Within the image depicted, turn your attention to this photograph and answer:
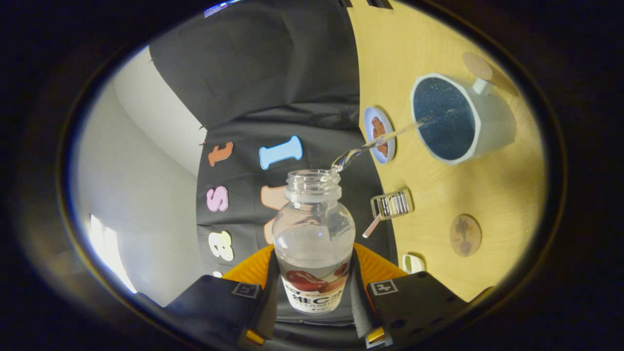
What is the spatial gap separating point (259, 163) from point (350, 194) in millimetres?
632

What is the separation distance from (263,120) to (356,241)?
1157 millimetres

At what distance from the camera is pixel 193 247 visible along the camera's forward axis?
157.6cm

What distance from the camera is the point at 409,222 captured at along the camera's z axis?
41.1cm

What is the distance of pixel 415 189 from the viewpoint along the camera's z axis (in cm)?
36.7

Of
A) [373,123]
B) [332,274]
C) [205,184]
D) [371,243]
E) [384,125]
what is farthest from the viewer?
[205,184]

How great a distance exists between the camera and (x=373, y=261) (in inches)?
4.05

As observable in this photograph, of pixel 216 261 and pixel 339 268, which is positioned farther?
pixel 216 261

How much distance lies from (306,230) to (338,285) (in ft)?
0.232

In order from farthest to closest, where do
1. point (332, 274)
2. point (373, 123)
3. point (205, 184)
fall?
point (205, 184) → point (373, 123) → point (332, 274)

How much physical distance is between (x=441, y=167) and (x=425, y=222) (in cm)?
17.2

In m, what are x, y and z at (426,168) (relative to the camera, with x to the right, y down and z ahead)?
(0.250, -0.035, 0.301)

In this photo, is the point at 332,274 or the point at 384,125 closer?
the point at 332,274

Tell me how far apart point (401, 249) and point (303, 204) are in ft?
1.808

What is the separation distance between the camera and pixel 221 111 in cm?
105.1

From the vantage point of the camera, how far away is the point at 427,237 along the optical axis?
0.309m

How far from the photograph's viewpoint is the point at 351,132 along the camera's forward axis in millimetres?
945

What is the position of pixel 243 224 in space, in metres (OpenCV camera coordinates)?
(-0.451, 0.302, 0.885)

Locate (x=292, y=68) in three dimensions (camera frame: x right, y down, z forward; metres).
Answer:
(-0.160, -0.847, 0.771)

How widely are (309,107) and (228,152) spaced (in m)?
0.751

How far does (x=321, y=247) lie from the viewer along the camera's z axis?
0.315 feet

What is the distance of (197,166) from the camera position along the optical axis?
186.2cm

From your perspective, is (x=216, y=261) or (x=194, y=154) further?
(x=194, y=154)
